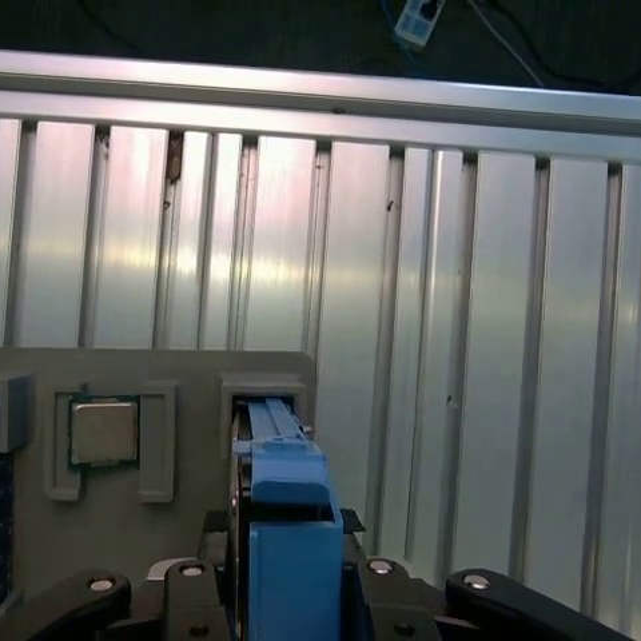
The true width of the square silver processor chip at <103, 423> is 3.2 centimeters.
